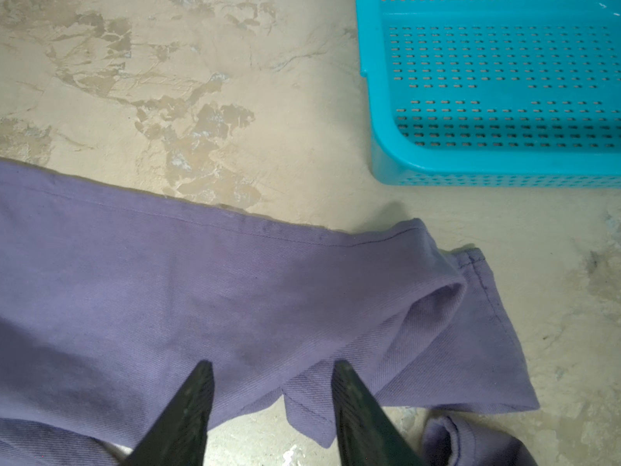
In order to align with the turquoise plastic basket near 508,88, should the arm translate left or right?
From what I can see, right.
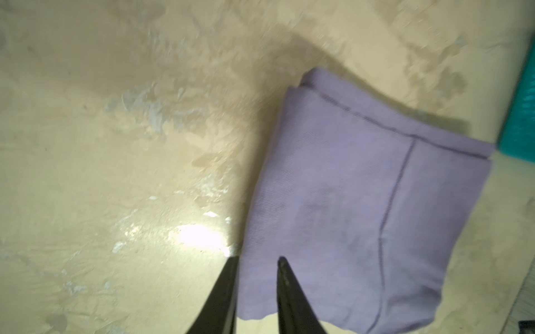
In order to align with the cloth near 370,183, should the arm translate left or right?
From what I can see, right.
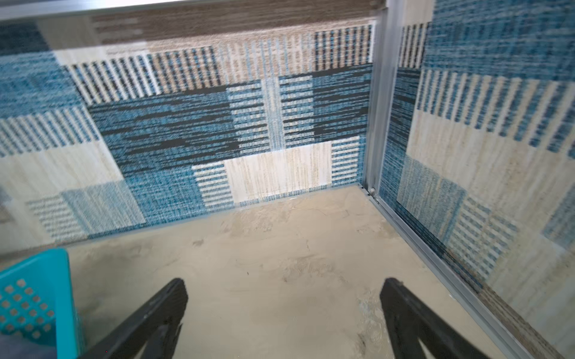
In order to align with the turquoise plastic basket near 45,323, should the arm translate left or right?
From what I can see, left.
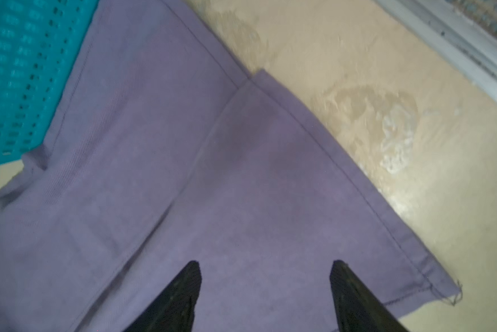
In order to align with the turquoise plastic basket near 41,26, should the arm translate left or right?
From what I can see, left.
